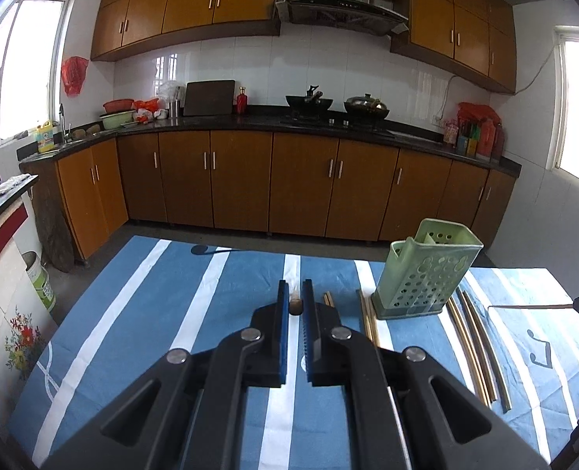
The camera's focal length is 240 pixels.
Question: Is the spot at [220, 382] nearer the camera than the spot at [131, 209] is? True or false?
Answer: true

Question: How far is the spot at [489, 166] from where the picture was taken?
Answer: 1.22m

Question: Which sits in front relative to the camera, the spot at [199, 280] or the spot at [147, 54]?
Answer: the spot at [199, 280]

